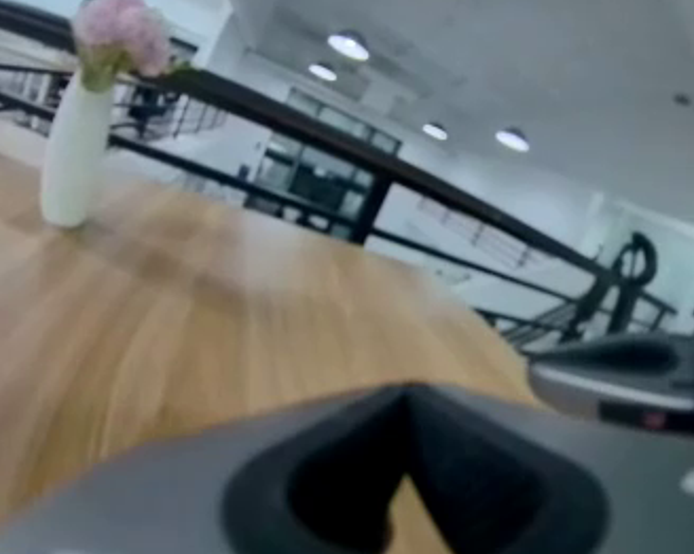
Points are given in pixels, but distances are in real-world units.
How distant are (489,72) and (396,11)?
69.24 inches

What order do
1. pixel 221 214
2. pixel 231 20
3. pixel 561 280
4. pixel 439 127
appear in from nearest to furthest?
pixel 221 214 → pixel 561 280 → pixel 231 20 → pixel 439 127

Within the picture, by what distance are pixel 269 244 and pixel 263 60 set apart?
6.63m

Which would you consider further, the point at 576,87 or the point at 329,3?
the point at 329,3

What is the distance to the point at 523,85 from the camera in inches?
152.82

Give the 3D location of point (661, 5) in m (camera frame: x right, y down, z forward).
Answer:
(2.833, -2.441, 1.379)

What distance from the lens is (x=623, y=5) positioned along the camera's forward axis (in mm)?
1670

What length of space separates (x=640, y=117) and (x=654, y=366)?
5420 mm

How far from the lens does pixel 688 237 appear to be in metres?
3.27

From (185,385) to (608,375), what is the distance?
1.009 feet

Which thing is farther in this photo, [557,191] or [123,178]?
[557,191]

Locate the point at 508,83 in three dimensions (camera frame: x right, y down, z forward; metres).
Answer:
(2.533, -3.073, 4.050)

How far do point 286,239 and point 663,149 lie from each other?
589.2 centimetres

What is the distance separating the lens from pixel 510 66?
3608mm

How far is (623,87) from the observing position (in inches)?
107.34

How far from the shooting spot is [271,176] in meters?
6.10

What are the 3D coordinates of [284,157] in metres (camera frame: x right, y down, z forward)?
(-1.277, -2.313, 5.996)

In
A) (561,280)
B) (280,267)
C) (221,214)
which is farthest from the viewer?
(561,280)

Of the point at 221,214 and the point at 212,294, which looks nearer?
the point at 212,294

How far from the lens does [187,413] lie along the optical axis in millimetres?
242

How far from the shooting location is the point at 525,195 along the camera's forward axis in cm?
543.2

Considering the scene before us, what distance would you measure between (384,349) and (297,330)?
0.12 meters

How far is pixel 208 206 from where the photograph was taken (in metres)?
0.64
